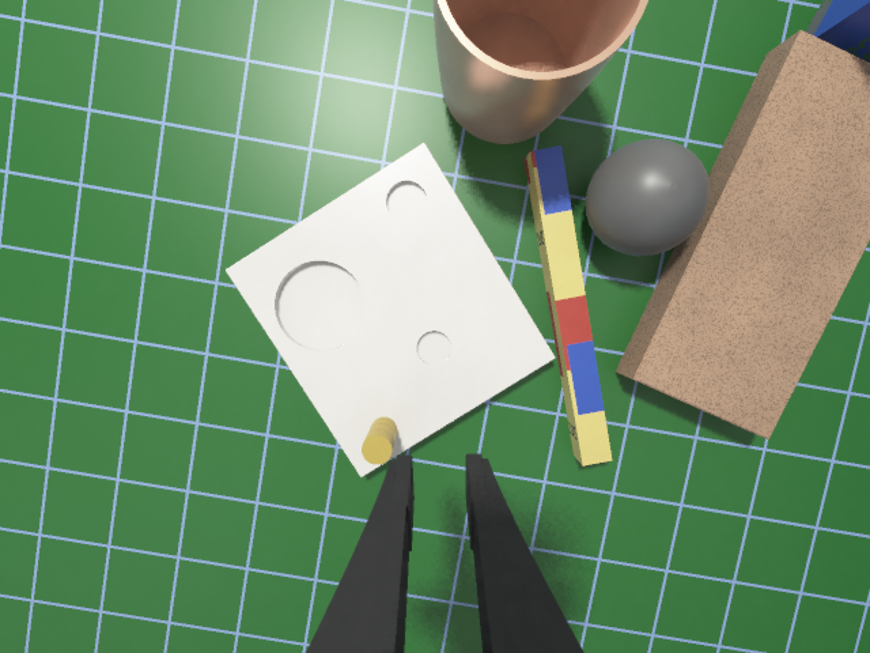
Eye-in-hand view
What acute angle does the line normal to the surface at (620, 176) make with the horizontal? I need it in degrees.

41

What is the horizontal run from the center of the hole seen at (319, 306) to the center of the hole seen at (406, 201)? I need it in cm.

7.3

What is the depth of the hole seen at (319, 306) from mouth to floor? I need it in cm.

0.5

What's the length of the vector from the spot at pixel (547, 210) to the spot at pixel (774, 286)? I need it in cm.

12.4

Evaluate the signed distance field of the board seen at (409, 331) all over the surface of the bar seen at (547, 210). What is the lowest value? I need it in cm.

0.4

